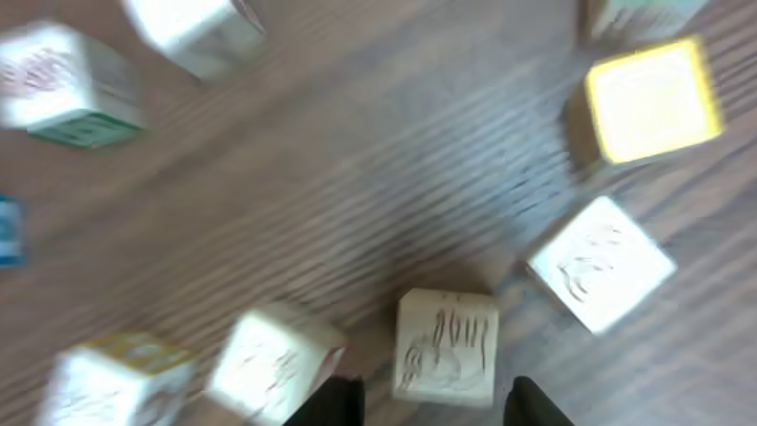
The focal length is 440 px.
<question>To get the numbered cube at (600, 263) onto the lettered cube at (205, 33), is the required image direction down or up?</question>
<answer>up</answer>
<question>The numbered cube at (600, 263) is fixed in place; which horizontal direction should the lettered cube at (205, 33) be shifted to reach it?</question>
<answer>right</answer>
